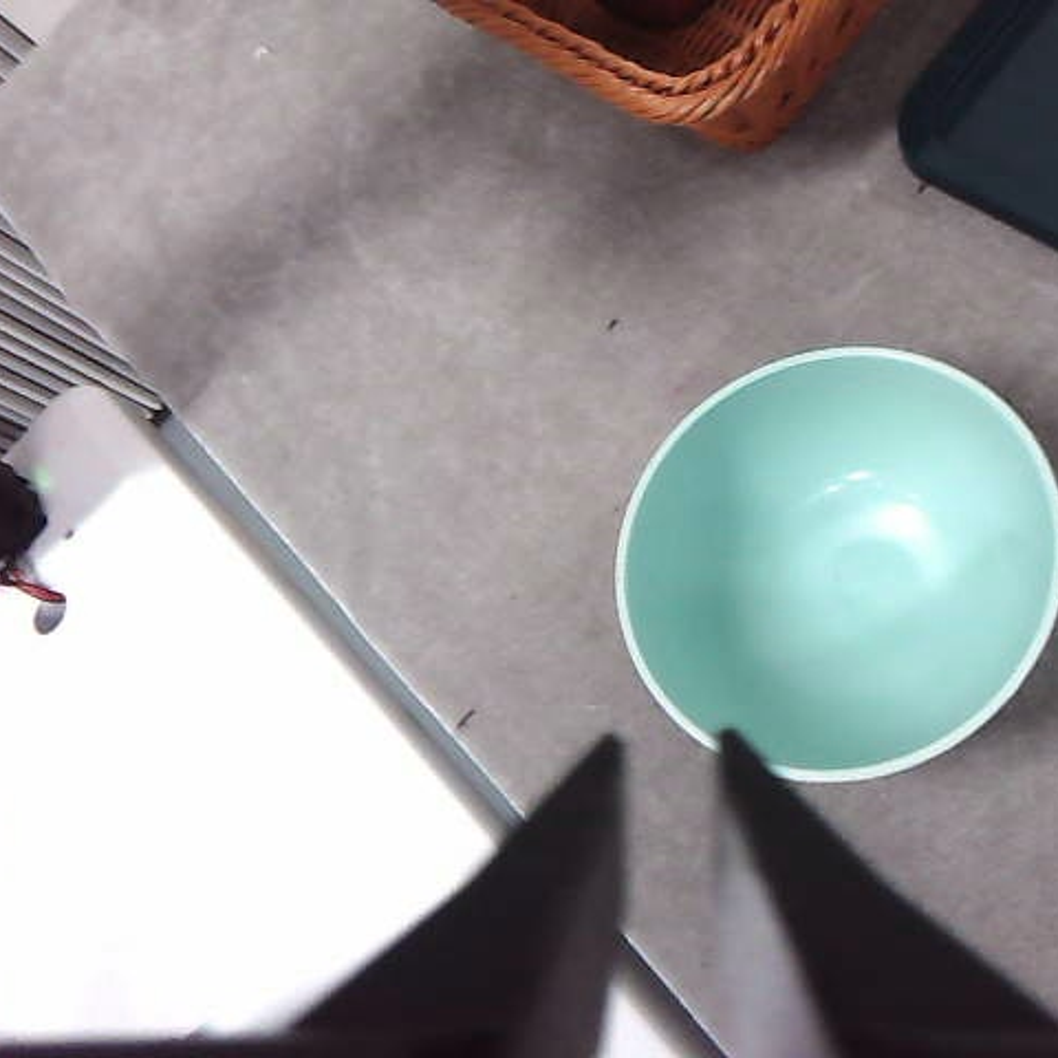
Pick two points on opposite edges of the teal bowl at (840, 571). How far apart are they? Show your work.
True size ≈ 11.8 cm
Edge pixels: (640, 481), (1044, 641)
Size in pixels = √((1044 − 640)² + (641 − 481)²) = 435 px
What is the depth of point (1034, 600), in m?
0.253
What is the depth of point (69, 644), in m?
0.433
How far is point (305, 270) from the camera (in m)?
0.455
